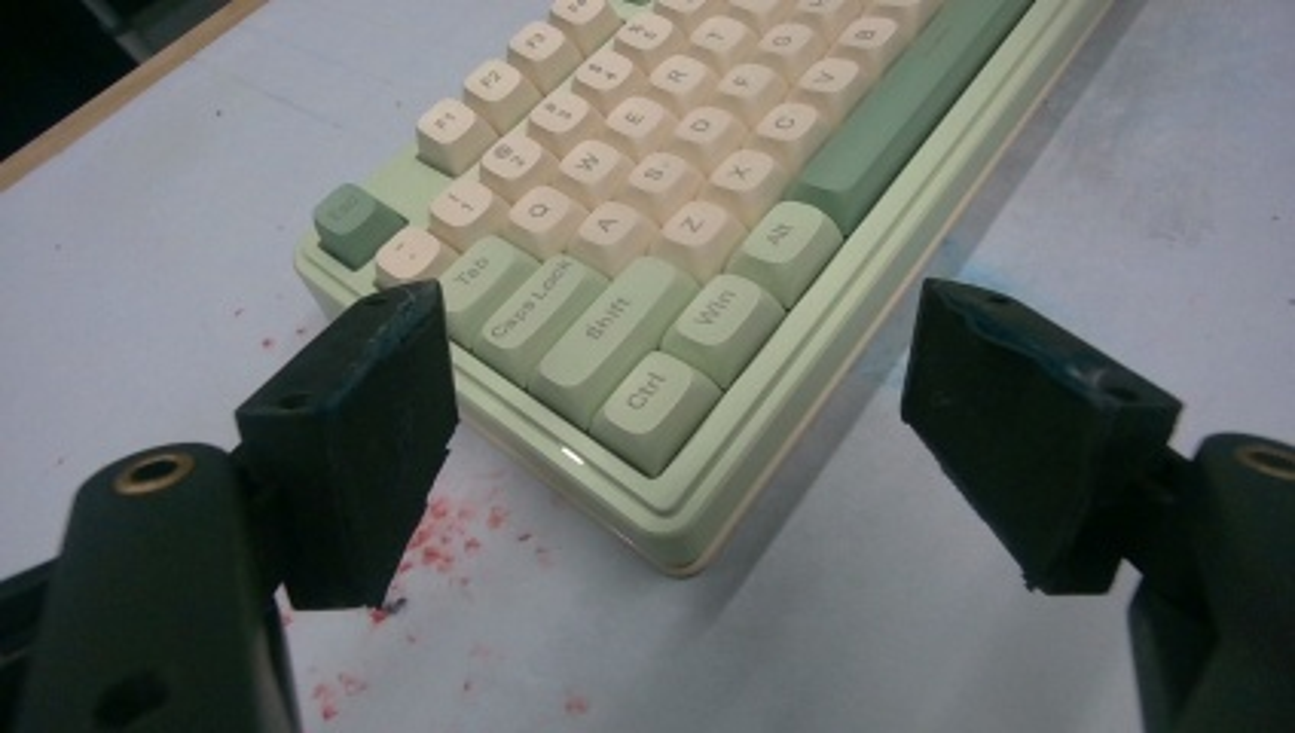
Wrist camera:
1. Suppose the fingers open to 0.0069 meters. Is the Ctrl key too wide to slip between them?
yes
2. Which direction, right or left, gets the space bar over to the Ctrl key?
left
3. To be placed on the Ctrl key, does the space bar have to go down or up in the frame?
down
